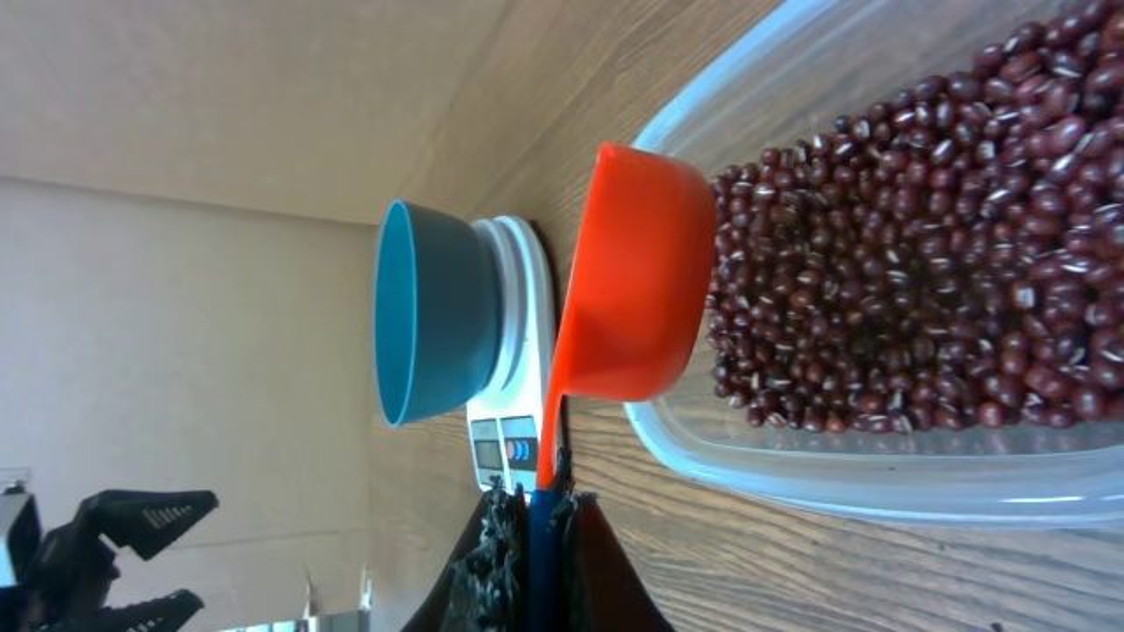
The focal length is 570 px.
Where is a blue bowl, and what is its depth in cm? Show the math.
Position in the image: (434, 271)
Edge pixels: (437, 211), (437, 413)
Size in pixels = 413 - 211 = 202 px
Physical size: about 13.8 cm
Depth = focal length * physical size / size in pixels = 570 * 13.8 / 202 = 38.9 cm
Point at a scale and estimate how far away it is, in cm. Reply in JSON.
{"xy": [504, 406], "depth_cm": 43.1}
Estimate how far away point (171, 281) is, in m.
1.00
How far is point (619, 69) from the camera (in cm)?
34.8
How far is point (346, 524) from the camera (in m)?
1.12
